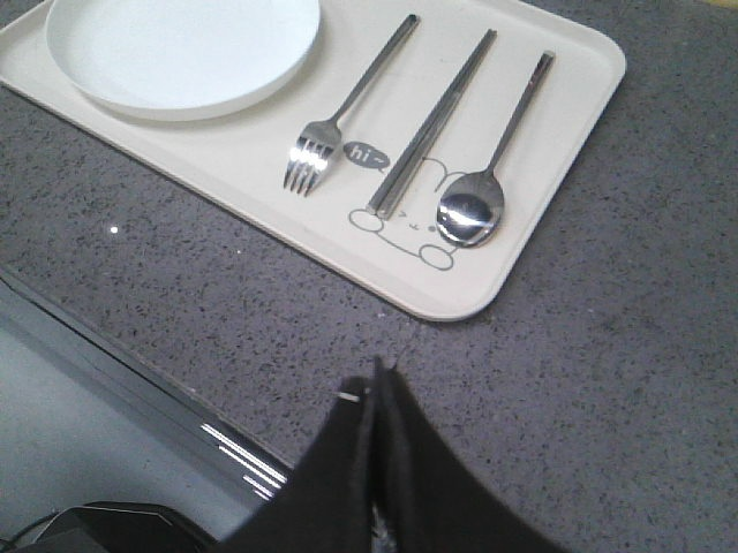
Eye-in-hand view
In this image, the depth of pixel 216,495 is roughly 102.9 centimeters.
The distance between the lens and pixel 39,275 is 31.0 centimeters.
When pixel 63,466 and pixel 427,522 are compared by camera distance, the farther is pixel 63,466.
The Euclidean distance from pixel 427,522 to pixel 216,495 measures 107.5 centimeters.
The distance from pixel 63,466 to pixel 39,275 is 91.4 centimeters.
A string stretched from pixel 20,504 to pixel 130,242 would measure 96.1 centimeters.
